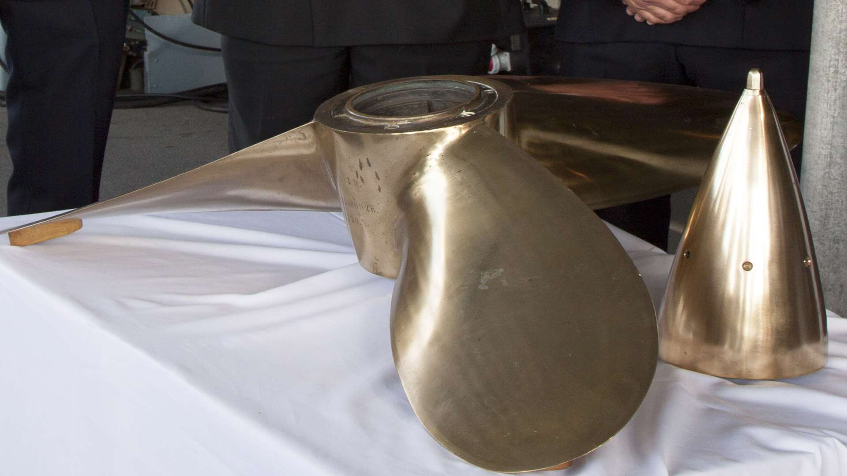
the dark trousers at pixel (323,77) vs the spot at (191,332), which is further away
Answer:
dark trousers at pixel (323,77)
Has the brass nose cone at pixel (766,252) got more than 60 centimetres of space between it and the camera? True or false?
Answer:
True.
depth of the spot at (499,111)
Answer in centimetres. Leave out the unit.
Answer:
136.7
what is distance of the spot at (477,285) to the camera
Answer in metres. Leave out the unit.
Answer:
1.258
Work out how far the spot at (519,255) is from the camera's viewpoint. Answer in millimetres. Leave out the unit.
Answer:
1263
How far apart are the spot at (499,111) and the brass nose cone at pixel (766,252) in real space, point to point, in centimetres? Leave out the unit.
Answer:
32.3
